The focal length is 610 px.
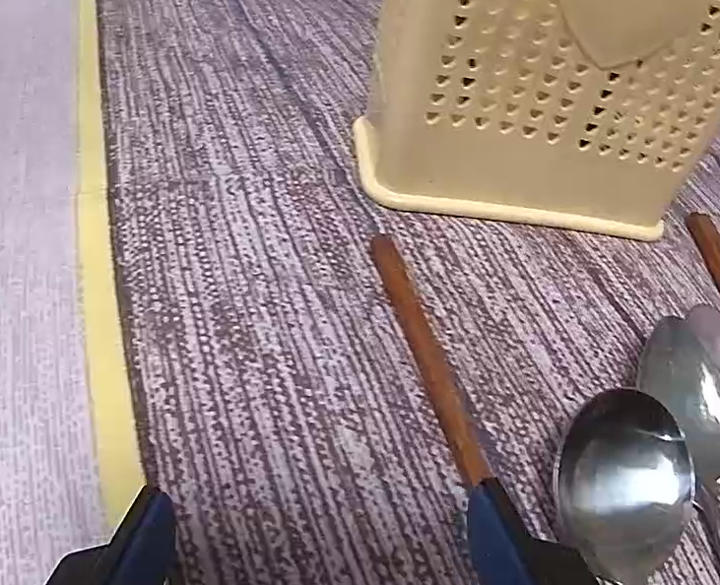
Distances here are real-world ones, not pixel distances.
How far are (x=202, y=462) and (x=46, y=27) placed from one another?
0.925ft

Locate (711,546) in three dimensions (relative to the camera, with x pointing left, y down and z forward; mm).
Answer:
(-101, 69, 139)

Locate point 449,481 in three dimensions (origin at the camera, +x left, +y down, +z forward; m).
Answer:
(-0.023, 0.046, 0.144)

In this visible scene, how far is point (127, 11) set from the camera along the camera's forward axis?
1.017 feet

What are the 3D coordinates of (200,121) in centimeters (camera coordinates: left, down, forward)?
(6.4, -7.1, 23.5)

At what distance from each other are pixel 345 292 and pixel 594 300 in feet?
0.291

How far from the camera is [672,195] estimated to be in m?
0.221

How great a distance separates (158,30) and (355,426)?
255 millimetres

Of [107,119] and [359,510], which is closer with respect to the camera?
[359,510]

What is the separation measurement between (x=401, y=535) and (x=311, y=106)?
0.615ft

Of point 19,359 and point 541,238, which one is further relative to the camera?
point 541,238

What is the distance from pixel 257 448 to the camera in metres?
0.140

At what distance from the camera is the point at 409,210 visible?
8.43 inches

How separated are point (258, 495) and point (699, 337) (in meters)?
0.149

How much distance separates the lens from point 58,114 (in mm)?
227

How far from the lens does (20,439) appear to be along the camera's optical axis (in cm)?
12.8

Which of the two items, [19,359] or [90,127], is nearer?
[19,359]

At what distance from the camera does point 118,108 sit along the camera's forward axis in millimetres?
235

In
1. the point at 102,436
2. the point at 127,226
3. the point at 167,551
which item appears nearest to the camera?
the point at 167,551

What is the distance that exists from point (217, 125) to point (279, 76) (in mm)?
56

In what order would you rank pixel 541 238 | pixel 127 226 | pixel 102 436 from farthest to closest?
pixel 541 238 > pixel 127 226 > pixel 102 436

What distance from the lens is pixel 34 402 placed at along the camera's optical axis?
0.136m

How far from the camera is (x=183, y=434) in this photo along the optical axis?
0.455 feet
